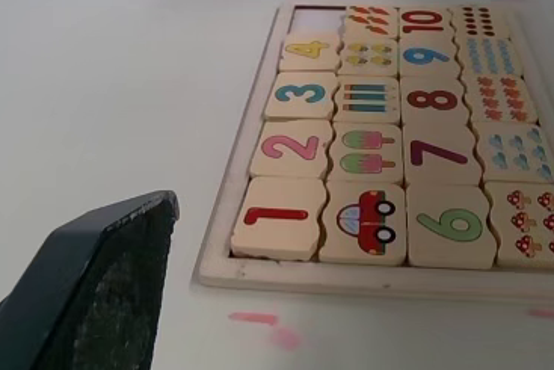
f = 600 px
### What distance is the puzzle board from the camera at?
approx. 223 mm

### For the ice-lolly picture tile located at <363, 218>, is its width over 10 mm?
yep

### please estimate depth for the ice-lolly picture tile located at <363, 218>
approx. 202 mm

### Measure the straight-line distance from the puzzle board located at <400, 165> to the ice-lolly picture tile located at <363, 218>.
approx. 31 mm

